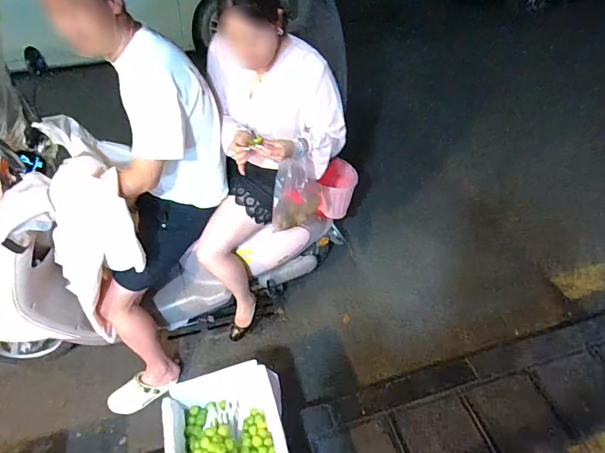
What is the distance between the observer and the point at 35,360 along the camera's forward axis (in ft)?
6.057

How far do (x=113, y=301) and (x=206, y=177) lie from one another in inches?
22.32

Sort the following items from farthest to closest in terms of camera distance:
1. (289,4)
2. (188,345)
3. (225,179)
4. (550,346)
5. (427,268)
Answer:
1. (427,268)
2. (188,345)
3. (550,346)
4. (225,179)
5. (289,4)

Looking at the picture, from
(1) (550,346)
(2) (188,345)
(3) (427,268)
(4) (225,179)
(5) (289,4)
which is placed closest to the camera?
(5) (289,4)

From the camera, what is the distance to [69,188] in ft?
3.630

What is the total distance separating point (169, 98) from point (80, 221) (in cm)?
43.2

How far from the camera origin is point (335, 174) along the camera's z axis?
6.117 ft

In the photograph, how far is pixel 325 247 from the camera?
2012mm

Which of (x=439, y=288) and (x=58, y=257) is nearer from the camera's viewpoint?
(x=58, y=257)

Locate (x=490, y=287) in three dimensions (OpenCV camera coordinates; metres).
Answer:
(0.924, 0.299, 1.957)

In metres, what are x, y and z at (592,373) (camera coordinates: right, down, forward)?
(1.125, 0.572, 1.547)

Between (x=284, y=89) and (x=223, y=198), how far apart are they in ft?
1.444

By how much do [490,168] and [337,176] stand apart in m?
0.916

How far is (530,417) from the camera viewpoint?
1.513 meters

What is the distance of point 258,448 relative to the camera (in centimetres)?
128.6

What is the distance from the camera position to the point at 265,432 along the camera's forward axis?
4.408 ft

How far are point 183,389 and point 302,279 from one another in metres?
0.759

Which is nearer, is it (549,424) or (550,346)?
(549,424)

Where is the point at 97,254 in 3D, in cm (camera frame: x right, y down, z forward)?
(-64.5, 8.9, 125.3)

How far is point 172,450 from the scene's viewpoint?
1.210 metres

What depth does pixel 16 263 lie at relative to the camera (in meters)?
1.350

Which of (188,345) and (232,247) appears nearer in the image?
(232,247)

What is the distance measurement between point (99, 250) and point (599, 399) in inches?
73.00
